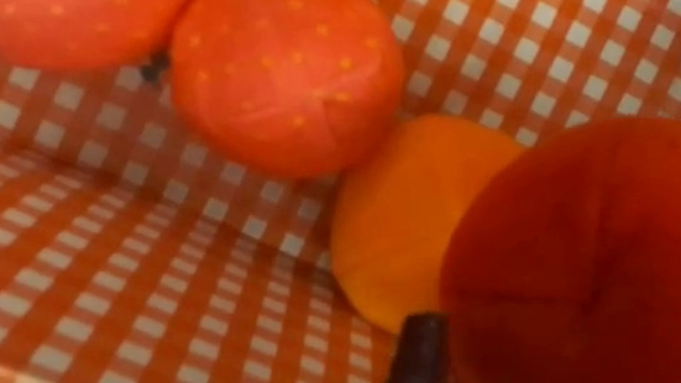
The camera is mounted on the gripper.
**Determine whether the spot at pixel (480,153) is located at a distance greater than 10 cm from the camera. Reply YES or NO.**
YES

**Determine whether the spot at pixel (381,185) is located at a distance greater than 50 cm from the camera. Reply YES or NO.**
NO

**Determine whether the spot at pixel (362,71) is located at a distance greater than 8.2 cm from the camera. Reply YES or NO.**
YES

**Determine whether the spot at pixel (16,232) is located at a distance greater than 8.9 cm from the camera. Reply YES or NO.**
YES

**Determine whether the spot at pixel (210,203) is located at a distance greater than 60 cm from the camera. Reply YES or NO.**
NO

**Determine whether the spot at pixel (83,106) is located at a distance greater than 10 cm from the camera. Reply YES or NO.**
YES

